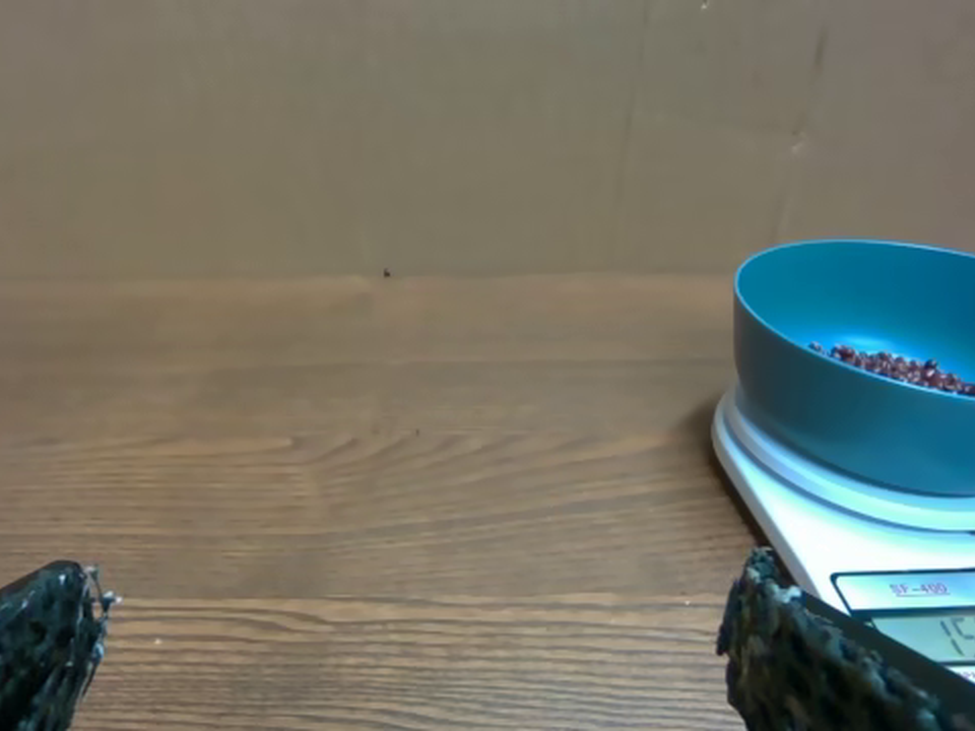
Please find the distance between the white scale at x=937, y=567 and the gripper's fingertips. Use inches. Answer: 11.4
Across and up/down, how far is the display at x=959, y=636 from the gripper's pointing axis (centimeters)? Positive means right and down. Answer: [21.0, 13.2]
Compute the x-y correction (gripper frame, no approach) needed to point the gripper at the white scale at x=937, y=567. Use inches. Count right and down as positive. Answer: [8.7, 4.9]
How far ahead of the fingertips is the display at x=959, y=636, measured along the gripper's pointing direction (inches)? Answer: 4.4
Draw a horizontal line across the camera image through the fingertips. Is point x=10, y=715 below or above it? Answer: below
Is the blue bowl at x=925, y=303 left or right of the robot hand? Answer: right
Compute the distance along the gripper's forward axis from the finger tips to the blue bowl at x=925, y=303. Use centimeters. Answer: 27.7
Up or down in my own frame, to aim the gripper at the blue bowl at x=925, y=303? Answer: down
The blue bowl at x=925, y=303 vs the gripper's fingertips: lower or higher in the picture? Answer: higher
